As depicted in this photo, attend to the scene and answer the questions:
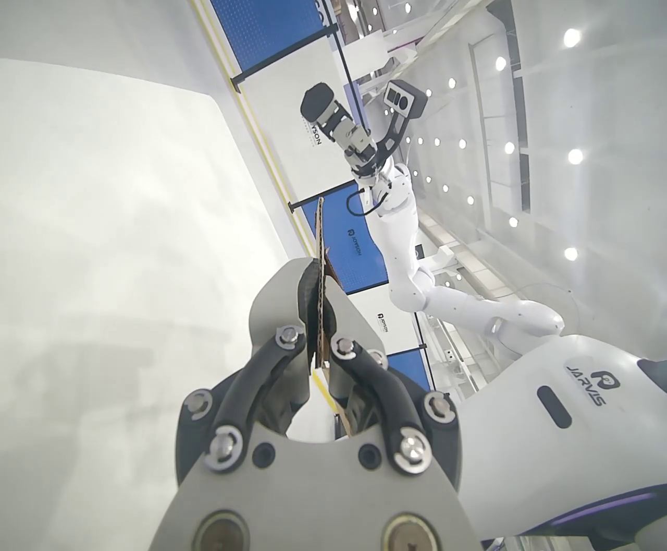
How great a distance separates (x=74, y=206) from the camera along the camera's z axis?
0.709 feet

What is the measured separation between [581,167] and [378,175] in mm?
4587

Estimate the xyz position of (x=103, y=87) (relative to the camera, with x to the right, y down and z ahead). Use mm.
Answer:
(-259, -231, 274)

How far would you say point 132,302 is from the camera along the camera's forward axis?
9.84 inches

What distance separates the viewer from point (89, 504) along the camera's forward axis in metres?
0.16

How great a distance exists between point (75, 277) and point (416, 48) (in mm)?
6669

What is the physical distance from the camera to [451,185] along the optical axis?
583.3 centimetres

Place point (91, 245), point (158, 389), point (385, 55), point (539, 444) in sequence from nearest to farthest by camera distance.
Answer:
point (91, 245), point (158, 389), point (539, 444), point (385, 55)

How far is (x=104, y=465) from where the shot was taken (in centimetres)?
18.2

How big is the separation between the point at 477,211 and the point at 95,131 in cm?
637.8

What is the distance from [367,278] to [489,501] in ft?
11.03

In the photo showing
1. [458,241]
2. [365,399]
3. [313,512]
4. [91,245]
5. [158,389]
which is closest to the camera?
[313,512]

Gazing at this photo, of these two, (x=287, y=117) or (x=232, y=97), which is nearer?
(x=232, y=97)

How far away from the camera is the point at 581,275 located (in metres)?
3.56

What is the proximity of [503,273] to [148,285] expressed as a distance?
20.255 ft

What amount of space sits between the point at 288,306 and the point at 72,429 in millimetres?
209

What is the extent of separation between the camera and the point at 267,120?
9.113ft

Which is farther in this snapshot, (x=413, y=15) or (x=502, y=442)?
(x=413, y=15)

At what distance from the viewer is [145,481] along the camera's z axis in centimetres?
20.8

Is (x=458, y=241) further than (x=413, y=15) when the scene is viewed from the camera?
Yes

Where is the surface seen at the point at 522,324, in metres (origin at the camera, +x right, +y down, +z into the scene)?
(0.451, 0.098, 0.533)

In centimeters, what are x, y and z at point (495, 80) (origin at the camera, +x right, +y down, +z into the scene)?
(294.5, -333.2, 386.9)

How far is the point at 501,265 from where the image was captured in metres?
5.00
